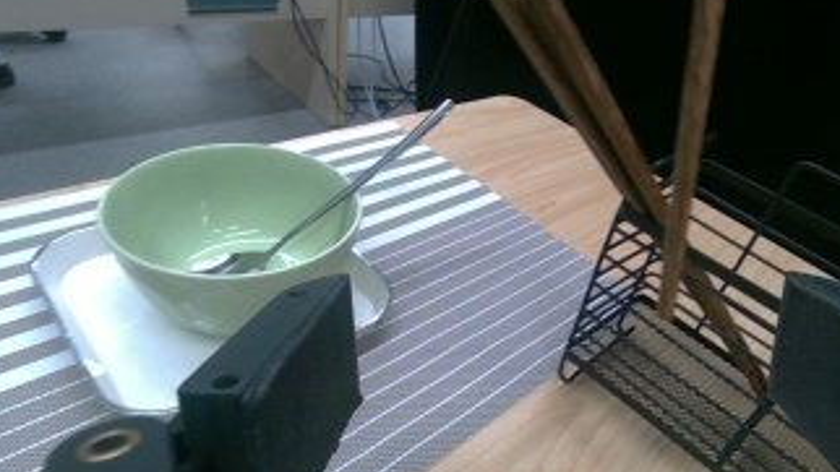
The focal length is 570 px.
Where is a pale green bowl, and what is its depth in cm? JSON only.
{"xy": [210, 202], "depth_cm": 32.7}
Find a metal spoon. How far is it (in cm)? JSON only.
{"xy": [241, 262], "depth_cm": 30.6}
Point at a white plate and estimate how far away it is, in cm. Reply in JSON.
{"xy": [139, 353], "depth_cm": 28.3}
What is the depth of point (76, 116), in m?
1.450
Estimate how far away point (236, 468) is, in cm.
6.4
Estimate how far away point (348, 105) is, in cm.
173.2
